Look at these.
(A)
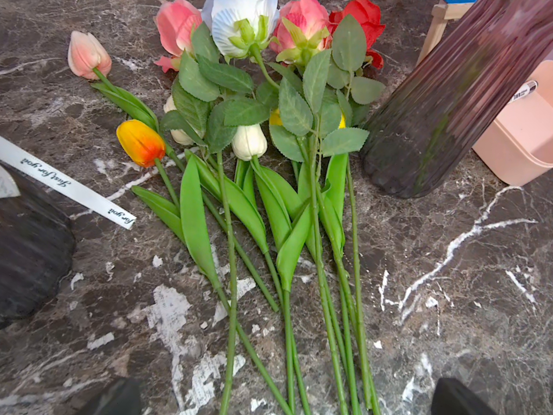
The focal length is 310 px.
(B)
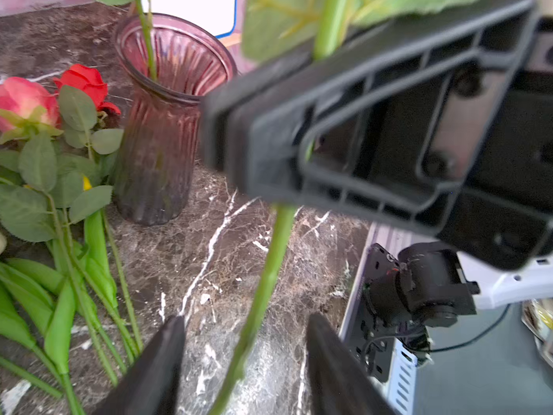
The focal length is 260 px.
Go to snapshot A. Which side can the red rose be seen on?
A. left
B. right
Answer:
B
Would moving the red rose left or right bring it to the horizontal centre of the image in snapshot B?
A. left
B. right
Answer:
B
